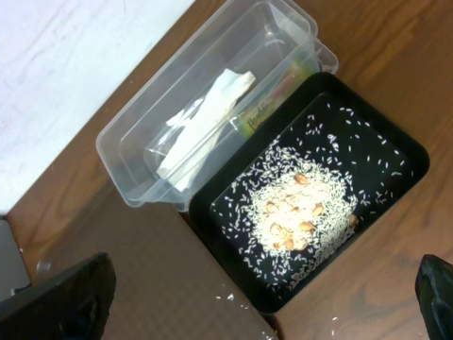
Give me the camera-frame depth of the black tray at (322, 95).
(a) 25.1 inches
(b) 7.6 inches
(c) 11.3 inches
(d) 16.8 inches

d

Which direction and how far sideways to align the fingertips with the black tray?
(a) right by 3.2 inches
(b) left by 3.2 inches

a

